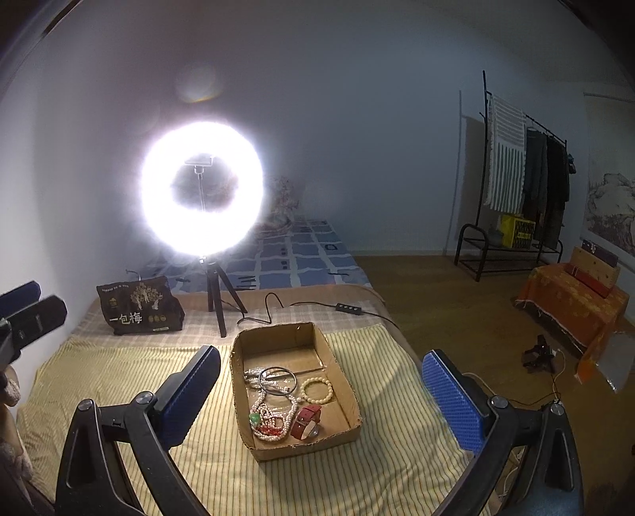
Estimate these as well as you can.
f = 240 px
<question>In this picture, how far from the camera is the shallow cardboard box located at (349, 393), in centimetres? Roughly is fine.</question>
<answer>Approximately 35 centimetres.</answer>
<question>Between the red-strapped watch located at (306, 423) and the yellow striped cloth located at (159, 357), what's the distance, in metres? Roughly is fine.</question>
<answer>Roughly 0.38 metres.</answer>
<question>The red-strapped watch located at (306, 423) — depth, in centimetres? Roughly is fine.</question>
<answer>Close to 29 centimetres.</answer>
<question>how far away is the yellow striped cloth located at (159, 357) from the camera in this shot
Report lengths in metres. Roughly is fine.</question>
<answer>I'd say 0.45 metres.</answer>
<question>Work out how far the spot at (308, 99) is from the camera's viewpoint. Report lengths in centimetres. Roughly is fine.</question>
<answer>It's about 143 centimetres away.</answer>
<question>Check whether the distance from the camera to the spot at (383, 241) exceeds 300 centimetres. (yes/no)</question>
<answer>No.</answer>
